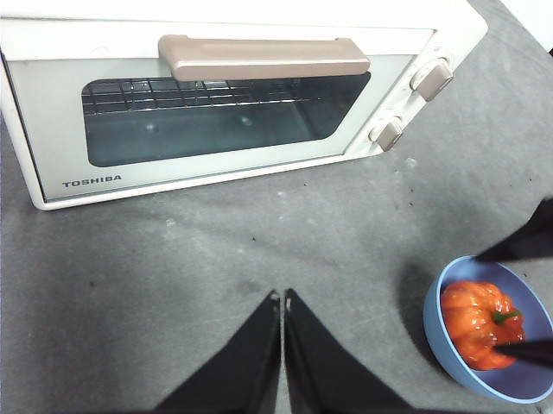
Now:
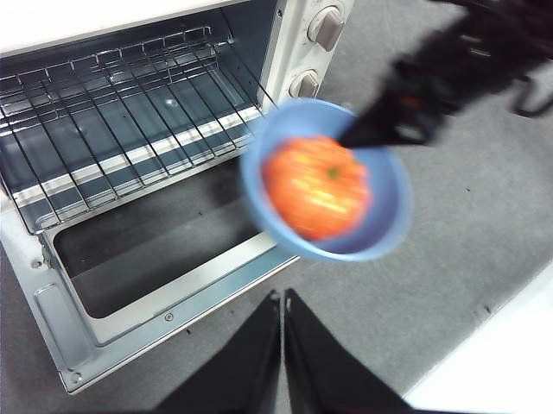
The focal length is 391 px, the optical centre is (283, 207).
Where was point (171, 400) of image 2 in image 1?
on the gripper
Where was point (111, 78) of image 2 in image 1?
[194, 85]
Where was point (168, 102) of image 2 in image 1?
[243, 120]
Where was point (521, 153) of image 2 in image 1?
out of view
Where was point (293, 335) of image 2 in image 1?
on the gripper
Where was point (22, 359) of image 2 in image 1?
[43, 356]
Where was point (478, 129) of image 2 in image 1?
hidden
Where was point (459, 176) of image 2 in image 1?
hidden
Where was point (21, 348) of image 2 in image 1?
[44, 343]
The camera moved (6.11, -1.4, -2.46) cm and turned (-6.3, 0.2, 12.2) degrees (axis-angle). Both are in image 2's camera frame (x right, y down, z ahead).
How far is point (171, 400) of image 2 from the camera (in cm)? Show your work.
Same point in image 1: it moves with the camera, so can't triangulate
Depth by eye ≈ 7.1 cm
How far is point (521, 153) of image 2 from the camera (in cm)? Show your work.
Same point in image 1: out of view, so can't triangulate
Depth by eye ≈ 58.1 cm
